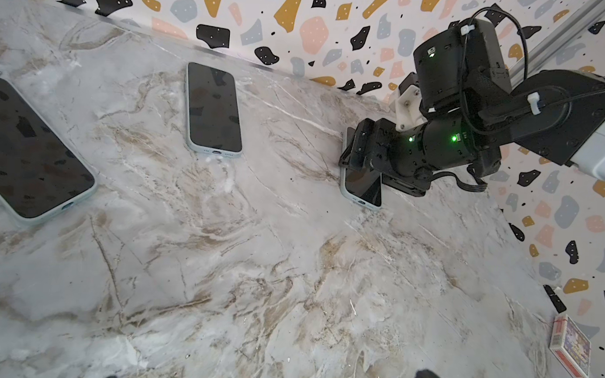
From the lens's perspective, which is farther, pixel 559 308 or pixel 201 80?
pixel 559 308

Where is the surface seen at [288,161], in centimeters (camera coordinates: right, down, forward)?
(-2.4, -3.5, 44.2)

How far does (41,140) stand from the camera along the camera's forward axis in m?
0.27

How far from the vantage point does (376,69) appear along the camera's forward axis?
0.67 meters

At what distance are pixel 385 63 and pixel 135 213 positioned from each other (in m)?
0.57

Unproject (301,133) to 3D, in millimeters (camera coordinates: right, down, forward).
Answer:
(-5, -81, 495)

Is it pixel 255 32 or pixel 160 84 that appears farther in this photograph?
pixel 255 32

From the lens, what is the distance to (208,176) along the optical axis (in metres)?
0.36

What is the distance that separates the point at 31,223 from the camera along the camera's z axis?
229 millimetres

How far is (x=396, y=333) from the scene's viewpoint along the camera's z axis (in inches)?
14.84

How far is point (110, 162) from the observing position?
300mm

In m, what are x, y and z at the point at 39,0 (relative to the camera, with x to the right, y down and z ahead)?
(-0.342, -0.227, 0.372)

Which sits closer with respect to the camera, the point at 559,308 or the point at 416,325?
the point at 416,325

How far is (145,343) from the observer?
9.00 inches

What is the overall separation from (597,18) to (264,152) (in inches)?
27.88

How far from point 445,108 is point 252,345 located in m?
0.31

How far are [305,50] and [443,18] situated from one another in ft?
0.85

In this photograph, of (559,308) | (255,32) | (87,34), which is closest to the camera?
(87,34)

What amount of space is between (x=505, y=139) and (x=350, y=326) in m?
0.23

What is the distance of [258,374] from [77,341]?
15.9 centimetres

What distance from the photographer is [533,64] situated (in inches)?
29.53

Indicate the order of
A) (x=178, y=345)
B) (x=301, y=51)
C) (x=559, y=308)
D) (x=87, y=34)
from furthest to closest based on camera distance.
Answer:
(x=559, y=308), (x=301, y=51), (x=87, y=34), (x=178, y=345)

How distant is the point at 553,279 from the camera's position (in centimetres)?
67.5
